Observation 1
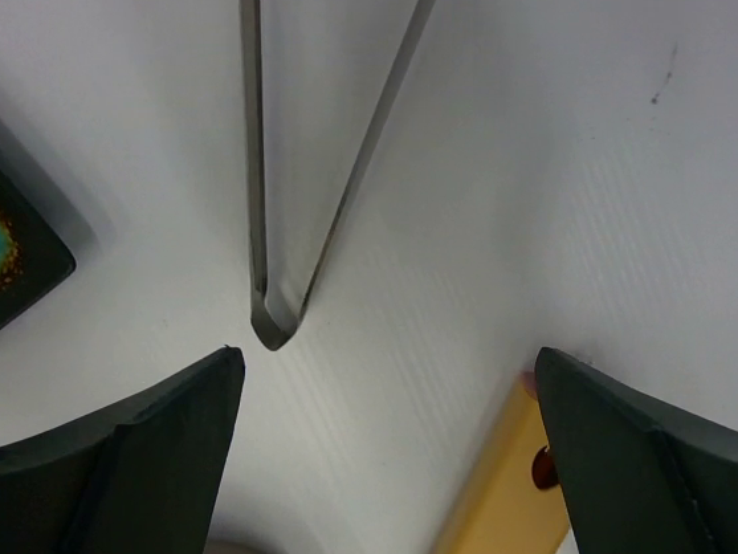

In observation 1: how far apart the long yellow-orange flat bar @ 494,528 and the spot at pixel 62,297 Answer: Estimated: 9.6 inches.
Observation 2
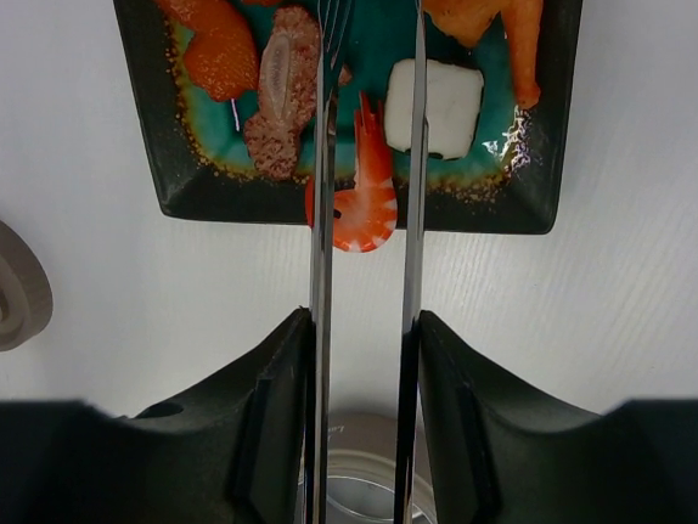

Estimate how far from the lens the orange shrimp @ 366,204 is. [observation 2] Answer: That's 9.0 inches.
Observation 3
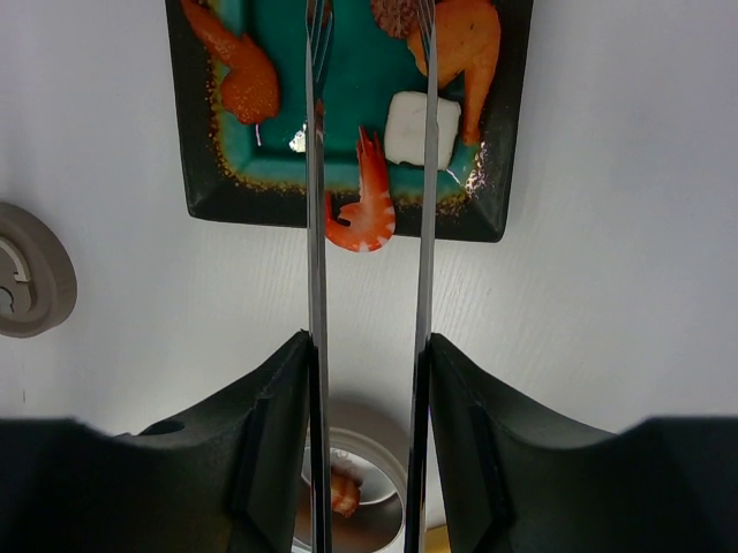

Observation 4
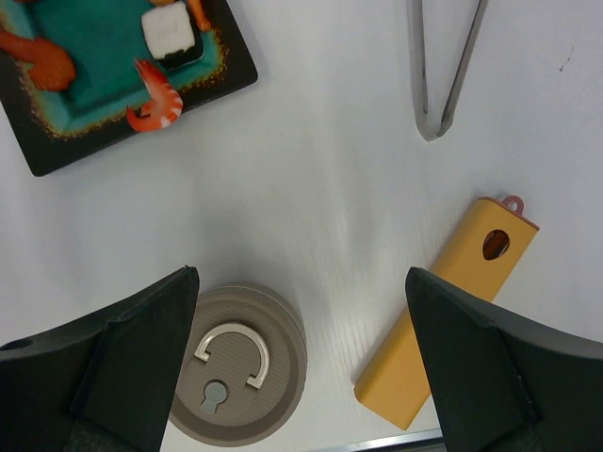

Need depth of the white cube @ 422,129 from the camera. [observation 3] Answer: 9.8 inches or so.
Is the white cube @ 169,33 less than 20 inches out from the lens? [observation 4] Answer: yes
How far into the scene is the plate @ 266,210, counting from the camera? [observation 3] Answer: About 11.7 inches from the camera.
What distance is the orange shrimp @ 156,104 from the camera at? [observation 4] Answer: That's 11.6 inches.
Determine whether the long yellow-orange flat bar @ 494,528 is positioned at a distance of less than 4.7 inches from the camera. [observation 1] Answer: no
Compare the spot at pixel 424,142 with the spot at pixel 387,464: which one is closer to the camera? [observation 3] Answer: The spot at pixel 424,142, it seems.
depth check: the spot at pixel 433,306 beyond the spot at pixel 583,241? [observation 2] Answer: yes
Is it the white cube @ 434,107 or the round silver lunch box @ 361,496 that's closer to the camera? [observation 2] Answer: The white cube is in front.
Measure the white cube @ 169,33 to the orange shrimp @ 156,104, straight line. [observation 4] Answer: 2.2 inches or so.
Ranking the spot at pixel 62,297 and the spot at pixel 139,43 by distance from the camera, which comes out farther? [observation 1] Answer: The spot at pixel 62,297 is the more distant one.
